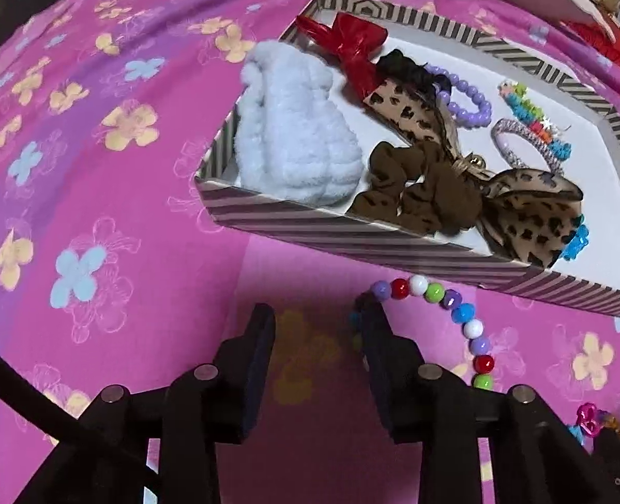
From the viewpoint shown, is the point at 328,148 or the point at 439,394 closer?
the point at 439,394

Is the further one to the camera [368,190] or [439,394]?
[368,190]

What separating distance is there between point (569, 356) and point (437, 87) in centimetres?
18.9

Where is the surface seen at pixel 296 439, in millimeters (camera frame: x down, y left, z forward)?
(79, 6, 117)

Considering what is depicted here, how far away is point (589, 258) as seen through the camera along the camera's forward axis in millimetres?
154

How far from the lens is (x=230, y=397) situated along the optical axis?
0.245 feet

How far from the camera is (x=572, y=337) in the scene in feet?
0.447

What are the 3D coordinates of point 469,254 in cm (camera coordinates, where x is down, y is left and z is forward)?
(0.2, -6.3, 11.5)

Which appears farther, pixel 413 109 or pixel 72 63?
pixel 72 63

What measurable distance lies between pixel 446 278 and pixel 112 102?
0.257 metres

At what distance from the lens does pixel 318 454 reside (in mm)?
114

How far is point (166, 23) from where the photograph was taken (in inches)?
8.99

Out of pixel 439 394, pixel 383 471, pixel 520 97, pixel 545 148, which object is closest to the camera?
pixel 439 394

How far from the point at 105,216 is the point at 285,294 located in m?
0.112

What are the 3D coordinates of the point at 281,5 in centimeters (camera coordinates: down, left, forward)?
(-24.4, 3.1, 24.7)

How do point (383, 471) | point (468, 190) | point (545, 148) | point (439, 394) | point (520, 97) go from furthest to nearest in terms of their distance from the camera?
point (520, 97)
point (545, 148)
point (468, 190)
point (383, 471)
point (439, 394)

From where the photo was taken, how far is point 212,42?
8.03 inches

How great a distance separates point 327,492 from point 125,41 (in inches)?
14.30

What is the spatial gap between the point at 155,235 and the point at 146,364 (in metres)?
0.065

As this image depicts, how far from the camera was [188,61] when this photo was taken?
7.85 inches

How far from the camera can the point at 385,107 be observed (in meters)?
0.172

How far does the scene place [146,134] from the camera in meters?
0.177

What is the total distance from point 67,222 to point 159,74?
0.129 m
